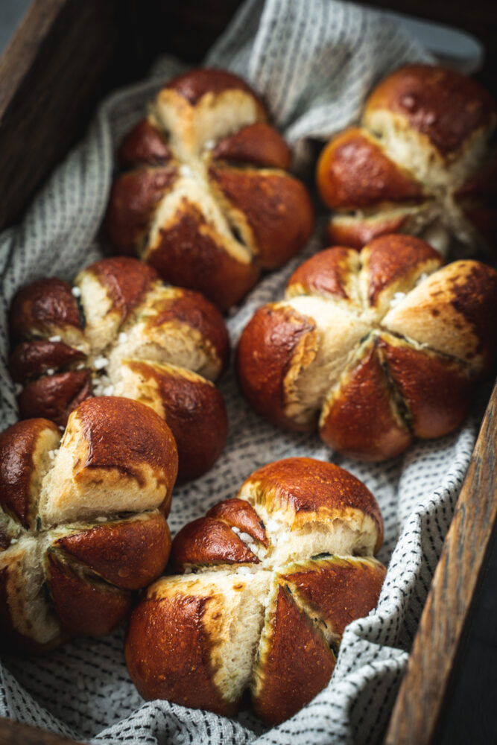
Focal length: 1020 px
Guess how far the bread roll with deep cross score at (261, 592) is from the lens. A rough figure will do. 35 cm.
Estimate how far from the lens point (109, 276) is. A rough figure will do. 42 cm.
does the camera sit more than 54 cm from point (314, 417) Nope.
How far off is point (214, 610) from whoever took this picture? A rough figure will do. 34 cm.
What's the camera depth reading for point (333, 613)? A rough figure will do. 35 cm.
